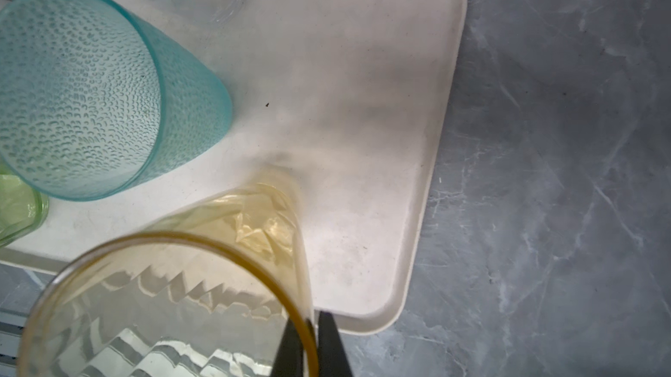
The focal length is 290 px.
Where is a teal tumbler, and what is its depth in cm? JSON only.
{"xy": [87, 115], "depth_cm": 16.0}
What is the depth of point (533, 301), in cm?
23.2
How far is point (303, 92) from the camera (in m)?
0.220
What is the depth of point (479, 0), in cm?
20.9
